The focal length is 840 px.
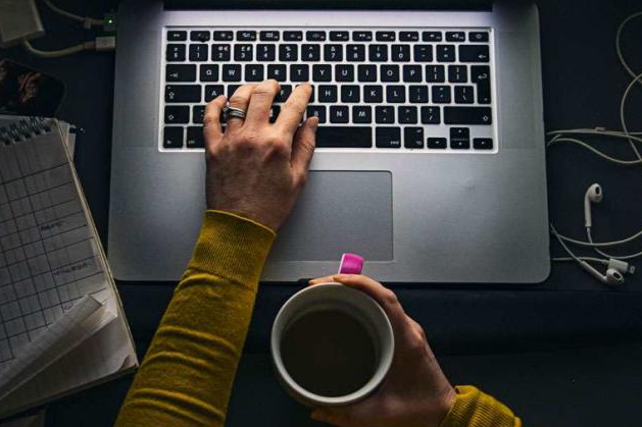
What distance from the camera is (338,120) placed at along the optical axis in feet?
2.66

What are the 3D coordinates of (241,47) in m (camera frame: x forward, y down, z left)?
(0.82, -0.16, 0.08)

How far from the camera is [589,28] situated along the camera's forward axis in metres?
0.85

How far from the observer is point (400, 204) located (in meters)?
0.79

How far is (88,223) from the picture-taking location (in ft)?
2.47

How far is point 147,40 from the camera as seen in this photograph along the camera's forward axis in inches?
32.3

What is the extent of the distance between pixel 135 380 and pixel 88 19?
14.3 inches

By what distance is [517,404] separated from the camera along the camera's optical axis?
0.77 meters

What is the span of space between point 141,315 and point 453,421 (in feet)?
0.96

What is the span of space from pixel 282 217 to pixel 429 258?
143 mm

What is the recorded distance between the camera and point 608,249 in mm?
809

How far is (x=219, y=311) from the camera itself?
737mm

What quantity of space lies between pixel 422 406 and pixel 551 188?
26 cm

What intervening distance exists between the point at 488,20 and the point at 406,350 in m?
0.34

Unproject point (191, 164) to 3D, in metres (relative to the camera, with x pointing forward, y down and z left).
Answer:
(0.80, -0.05, 0.12)

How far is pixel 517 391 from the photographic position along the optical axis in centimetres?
78

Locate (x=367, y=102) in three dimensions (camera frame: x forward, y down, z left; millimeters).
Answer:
(812, -108, -46)

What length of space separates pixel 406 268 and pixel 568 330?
0.16 m
